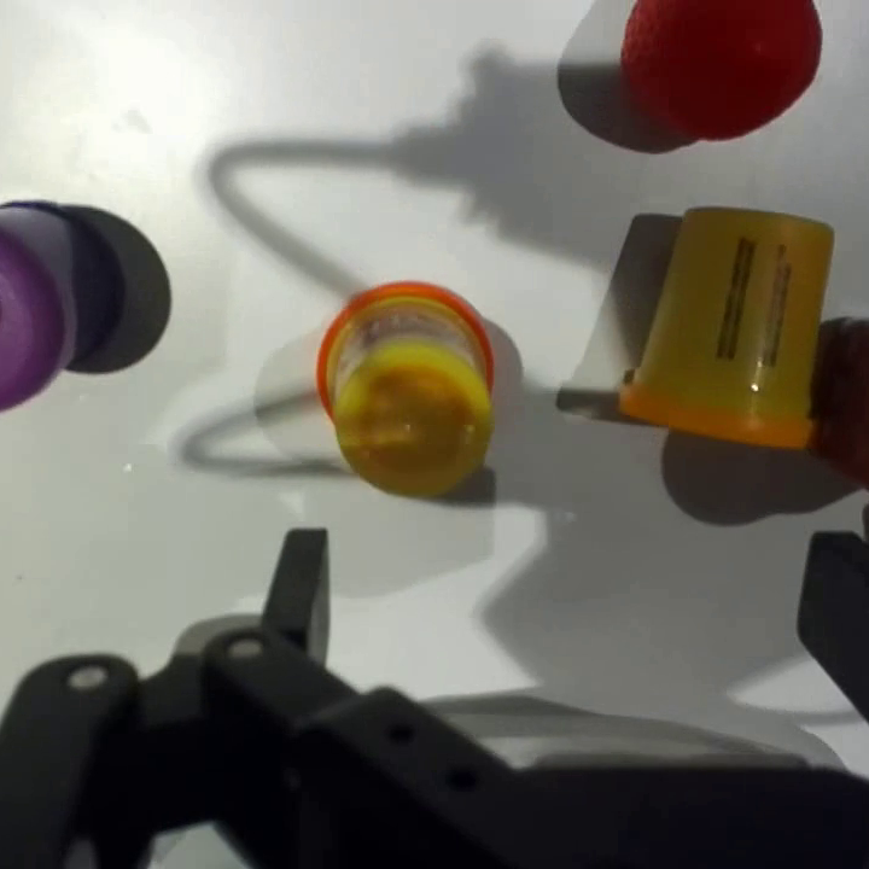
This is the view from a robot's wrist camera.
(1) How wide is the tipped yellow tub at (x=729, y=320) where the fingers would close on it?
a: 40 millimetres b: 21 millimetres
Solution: a
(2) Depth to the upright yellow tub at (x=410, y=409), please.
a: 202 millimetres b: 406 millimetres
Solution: a
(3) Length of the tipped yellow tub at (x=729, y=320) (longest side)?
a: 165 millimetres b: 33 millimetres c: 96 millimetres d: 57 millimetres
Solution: d
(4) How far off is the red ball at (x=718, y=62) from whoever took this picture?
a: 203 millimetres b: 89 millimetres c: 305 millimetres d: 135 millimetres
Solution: a
